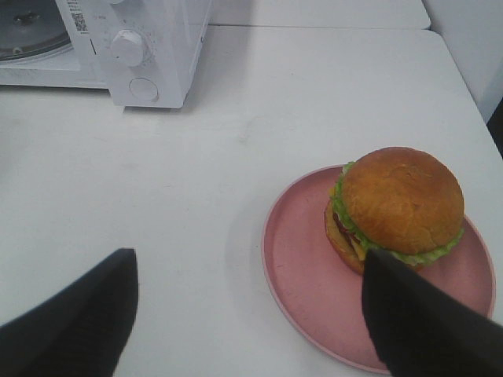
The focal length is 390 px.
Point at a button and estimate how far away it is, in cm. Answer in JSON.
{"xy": [144, 89], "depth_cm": 49.9}
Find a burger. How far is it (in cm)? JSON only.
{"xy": [397, 202], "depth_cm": 30.8}
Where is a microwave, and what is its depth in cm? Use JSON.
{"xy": [135, 49], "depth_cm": 43.7}
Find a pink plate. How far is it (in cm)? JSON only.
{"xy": [317, 290], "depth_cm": 35.9}
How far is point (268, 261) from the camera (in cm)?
36.2
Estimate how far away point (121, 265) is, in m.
0.103
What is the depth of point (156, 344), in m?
0.335
